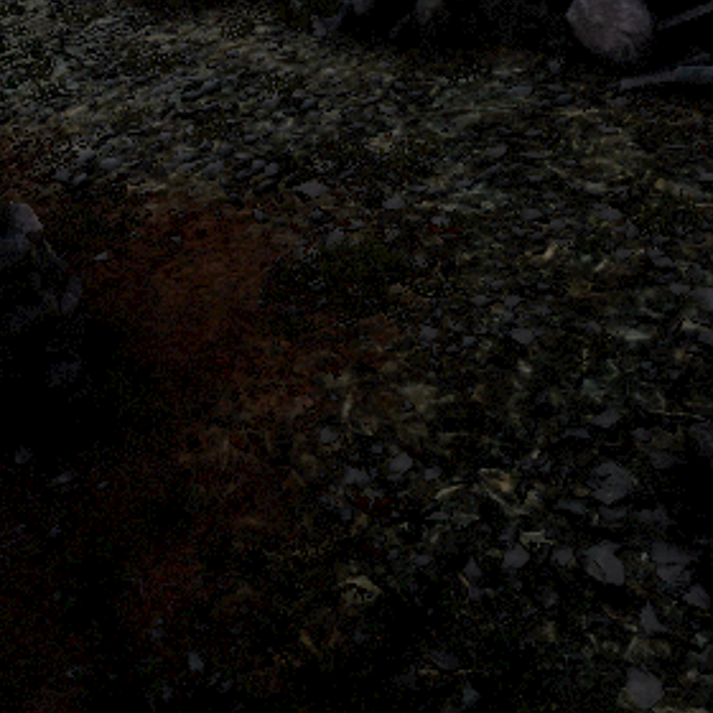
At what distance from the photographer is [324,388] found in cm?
511

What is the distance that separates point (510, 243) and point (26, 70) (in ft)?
22.0

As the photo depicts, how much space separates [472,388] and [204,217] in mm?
2872

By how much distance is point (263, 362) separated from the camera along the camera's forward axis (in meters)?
5.28

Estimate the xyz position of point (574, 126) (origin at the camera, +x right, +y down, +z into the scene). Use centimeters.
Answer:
(177, -199, 731)

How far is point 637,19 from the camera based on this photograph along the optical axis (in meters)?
8.05

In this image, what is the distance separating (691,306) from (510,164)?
6.78 feet

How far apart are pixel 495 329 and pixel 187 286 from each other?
2.22m

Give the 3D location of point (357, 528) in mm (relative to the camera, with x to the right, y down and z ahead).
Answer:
(-29, 868, 4347)

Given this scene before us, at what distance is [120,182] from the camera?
728cm

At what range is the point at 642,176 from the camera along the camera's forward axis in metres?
6.62

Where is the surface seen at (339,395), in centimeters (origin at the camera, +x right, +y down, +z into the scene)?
(-13, 22, 506)

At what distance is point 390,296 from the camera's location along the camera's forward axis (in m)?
5.75

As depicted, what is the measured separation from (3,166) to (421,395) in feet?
17.2

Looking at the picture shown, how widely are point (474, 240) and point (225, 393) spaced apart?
2.24m

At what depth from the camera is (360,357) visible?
530 cm

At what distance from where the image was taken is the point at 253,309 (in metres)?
5.74

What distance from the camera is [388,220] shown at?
6.46 metres
